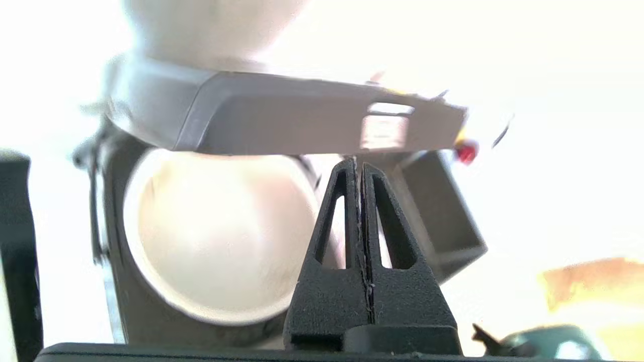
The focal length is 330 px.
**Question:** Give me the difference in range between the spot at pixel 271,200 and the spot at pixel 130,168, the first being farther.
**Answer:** Approximately 12.4 cm

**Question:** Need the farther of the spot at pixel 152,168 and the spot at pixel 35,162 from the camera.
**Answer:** The spot at pixel 35,162

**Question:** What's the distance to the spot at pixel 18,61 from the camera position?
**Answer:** Approximately 41.0 cm

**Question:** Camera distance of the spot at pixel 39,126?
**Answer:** Approximately 47.8 cm

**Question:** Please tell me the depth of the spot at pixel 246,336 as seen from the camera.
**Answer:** Approximately 36.8 cm

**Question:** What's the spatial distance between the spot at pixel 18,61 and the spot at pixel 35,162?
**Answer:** Approximately 13.9 cm

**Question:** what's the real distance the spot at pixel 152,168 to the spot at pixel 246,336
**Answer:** Approximately 22.9 cm

